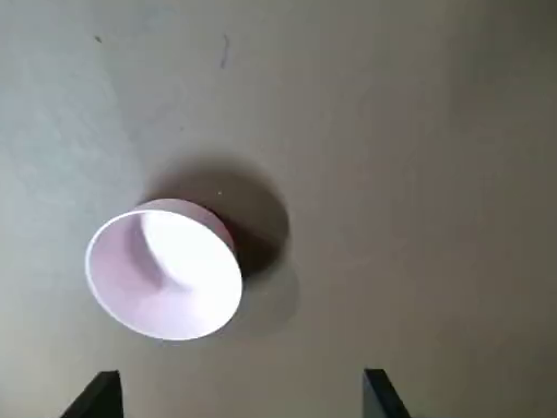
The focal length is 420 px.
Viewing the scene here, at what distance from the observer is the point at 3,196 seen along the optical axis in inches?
13.68

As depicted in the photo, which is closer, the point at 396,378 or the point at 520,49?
the point at 520,49

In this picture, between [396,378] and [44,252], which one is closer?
[44,252]

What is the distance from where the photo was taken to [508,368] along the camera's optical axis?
39.4 centimetres

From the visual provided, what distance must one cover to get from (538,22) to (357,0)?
0.366ft

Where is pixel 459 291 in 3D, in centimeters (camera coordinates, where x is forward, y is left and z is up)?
(35.9, -15.3, -7.1)

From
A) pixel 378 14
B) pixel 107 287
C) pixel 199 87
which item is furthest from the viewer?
pixel 107 287

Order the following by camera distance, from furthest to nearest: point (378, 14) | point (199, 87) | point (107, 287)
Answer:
point (107, 287)
point (199, 87)
point (378, 14)

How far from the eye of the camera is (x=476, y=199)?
0.320 metres

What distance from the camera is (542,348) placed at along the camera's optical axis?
14.98 inches

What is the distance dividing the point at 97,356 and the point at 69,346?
0.100ft

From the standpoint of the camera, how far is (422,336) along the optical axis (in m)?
0.384

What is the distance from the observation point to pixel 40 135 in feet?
1.052

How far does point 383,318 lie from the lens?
37.7 centimetres

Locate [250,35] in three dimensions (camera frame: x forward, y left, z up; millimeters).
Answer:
(279, 18, 113)

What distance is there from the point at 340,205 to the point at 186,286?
155mm

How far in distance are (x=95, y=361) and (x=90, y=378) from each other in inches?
1.11

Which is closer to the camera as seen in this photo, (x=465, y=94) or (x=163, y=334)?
(x=465, y=94)

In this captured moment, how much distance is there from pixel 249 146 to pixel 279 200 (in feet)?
0.159

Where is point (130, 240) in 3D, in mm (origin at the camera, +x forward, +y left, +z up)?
(356, 126, -27)

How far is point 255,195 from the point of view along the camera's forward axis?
33.2 cm

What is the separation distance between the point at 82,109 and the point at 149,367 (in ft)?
0.872

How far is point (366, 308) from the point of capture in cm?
37.3
